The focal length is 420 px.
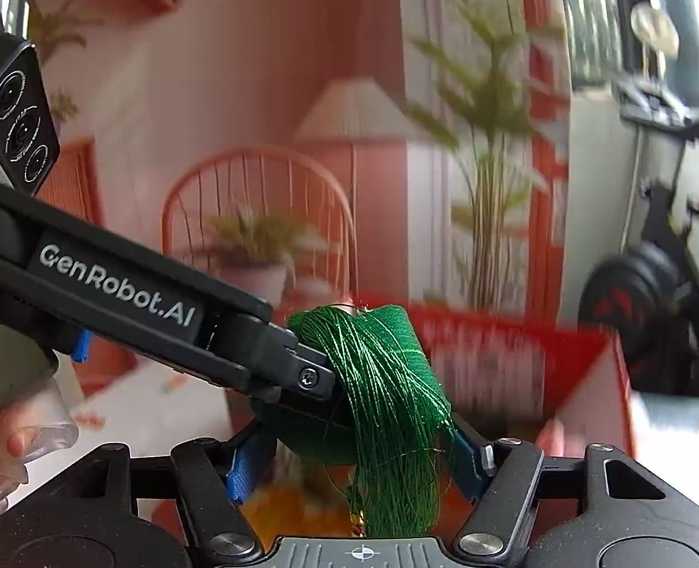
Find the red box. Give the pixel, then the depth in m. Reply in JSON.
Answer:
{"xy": [519, 356], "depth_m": 0.420}

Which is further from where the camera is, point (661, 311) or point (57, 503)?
point (661, 311)

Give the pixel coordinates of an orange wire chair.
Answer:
(259, 208)

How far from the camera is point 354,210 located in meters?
0.857

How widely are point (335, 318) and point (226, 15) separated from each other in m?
0.836

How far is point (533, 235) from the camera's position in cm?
89.4

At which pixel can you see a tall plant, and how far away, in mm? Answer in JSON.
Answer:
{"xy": [485, 152], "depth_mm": 832}

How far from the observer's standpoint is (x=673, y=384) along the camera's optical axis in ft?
2.598

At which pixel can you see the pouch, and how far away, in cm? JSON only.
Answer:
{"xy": [400, 344], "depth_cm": 13.4}

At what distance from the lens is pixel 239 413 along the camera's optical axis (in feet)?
1.035

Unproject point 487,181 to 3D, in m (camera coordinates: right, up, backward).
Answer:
(0.293, 0.222, -0.853)

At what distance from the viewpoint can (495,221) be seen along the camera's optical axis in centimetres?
88.1

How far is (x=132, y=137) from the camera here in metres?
0.763

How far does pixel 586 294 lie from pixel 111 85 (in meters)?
1.391

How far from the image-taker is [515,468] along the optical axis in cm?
7.9

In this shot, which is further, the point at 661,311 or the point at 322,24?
the point at 661,311

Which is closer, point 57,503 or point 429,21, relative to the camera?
point 57,503

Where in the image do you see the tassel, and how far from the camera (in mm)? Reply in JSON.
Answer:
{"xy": [400, 469], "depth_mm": 117}

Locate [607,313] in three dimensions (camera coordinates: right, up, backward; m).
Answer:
(0.744, -0.072, -1.058)

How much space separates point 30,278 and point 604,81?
1682mm

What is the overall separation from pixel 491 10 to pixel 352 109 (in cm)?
39.0

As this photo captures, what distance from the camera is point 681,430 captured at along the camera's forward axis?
37.8 centimetres
